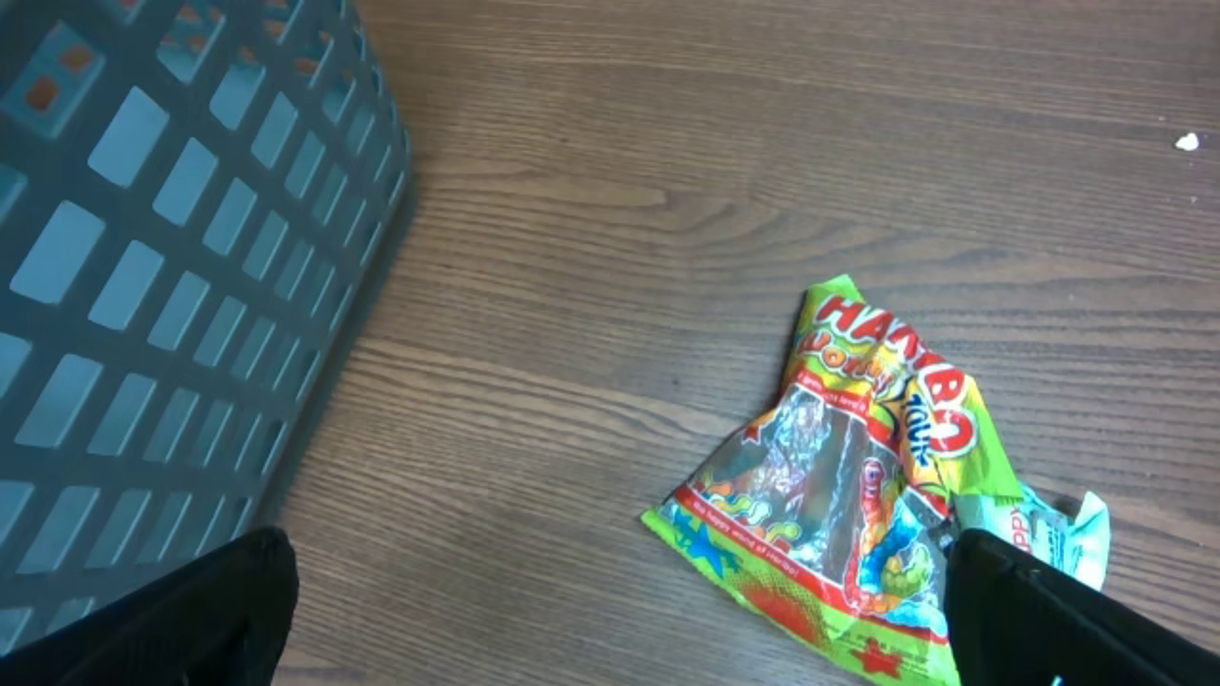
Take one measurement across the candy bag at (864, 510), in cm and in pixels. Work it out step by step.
Actual size: about 13.4 cm
Edges: (780, 625), (963, 376)
Apparent size = sqrt((963 - 780)^2 + (625 - 376)^2) = 309 px
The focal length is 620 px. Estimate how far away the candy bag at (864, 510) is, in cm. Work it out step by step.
Distance from the camera = focal length * actual size / apparent size = 620 * 13.4 / 309 = 26.9 cm
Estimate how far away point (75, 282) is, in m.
0.168
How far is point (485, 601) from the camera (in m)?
0.302
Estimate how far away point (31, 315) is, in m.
0.159
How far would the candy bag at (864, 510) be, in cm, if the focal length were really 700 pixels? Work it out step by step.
Distance from the camera = focal length * actual size / apparent size = 700 * 13.4 / 309 = 30.4 cm
